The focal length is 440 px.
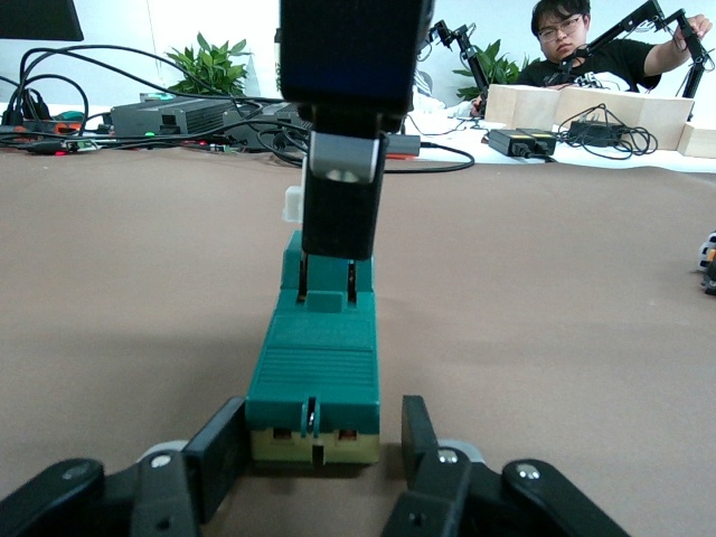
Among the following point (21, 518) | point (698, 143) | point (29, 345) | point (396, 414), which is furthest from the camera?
point (698, 143)

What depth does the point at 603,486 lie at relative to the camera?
0.14 metres

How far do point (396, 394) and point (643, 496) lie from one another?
91 mm

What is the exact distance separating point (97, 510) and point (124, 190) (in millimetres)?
415

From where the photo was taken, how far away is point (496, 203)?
44.1 cm

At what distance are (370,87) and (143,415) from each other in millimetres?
146

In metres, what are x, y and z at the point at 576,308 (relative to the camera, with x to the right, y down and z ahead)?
(0.125, 0.020, 0.251)

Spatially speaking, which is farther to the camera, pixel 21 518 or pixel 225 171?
pixel 225 171

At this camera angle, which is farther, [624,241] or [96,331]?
[624,241]

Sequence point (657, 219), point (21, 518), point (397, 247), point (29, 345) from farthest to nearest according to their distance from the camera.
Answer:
point (657, 219), point (397, 247), point (29, 345), point (21, 518)

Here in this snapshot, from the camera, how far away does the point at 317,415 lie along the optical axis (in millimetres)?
136

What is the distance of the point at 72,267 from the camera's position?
281 mm

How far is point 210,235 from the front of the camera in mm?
339

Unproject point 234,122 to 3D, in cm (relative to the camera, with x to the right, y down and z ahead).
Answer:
(-19.5, -23.2, 66.4)

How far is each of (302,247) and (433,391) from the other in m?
0.08

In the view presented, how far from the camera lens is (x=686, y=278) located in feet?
0.95

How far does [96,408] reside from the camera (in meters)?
0.17

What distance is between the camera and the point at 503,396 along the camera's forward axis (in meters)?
0.18

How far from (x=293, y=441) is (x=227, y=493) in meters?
0.03

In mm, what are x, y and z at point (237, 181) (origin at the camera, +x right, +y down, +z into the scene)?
(-138, -103, 485)

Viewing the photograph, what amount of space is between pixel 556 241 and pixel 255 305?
0.24 metres

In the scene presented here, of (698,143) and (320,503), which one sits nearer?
(320,503)

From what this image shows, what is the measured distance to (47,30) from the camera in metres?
0.69
